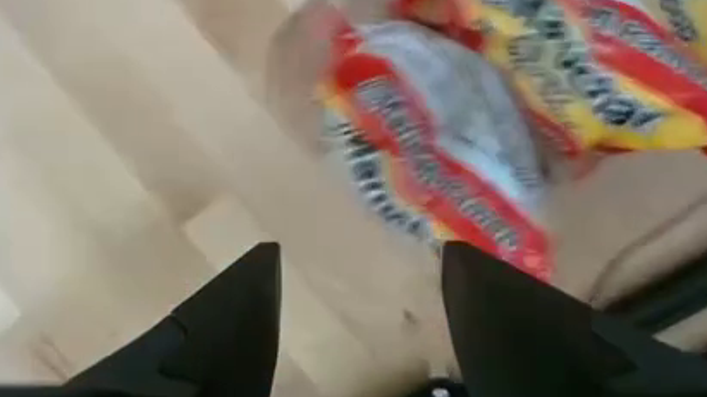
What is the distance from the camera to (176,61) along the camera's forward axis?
31.8 cm

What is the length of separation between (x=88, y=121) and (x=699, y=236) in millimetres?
364

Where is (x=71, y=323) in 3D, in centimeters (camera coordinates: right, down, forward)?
(-19.9, 8.8, 38.6)

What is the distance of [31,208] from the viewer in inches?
14.14

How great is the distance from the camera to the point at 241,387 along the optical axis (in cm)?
6.6

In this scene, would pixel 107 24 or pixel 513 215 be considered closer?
pixel 513 215

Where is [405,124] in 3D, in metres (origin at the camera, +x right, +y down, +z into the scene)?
(0.022, -0.032, 0.243)

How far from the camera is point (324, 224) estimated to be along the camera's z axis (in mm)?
344

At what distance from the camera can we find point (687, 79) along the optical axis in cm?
22.9

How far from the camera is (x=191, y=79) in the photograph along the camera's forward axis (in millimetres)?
321

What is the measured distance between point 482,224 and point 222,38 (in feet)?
0.58

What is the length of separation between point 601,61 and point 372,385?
0.818 ft

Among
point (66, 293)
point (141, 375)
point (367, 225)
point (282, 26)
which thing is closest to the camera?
point (141, 375)

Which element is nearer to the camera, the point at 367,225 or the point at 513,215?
the point at 513,215

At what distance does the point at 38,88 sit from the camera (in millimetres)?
331

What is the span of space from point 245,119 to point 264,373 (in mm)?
259

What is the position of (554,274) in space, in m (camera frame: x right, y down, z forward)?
(0.118, 0.044, 0.341)

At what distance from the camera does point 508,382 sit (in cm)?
8.4

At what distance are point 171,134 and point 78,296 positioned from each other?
0.459 feet

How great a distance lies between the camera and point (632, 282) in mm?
338

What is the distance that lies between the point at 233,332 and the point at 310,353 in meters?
0.32

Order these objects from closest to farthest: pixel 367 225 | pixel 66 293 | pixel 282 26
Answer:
pixel 282 26 < pixel 367 225 < pixel 66 293

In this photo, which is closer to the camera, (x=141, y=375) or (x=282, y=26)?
(x=141, y=375)
